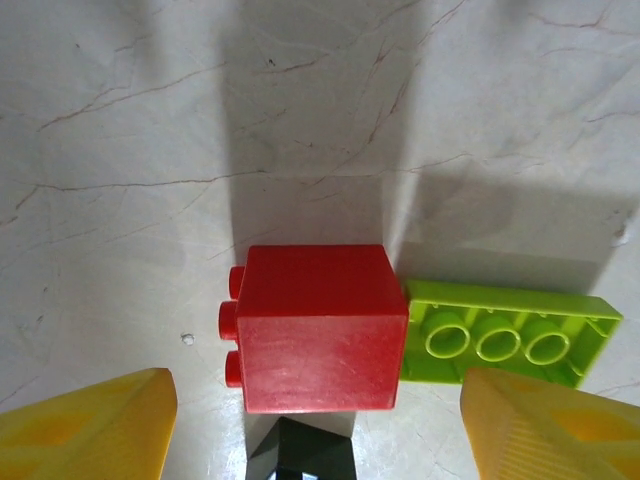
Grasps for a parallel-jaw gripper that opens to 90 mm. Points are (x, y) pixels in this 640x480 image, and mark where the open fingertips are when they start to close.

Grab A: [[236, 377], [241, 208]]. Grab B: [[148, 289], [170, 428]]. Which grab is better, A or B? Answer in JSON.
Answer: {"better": "A", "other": "misses"}

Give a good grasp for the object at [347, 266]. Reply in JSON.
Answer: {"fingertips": [[190, 214], [448, 325]]}

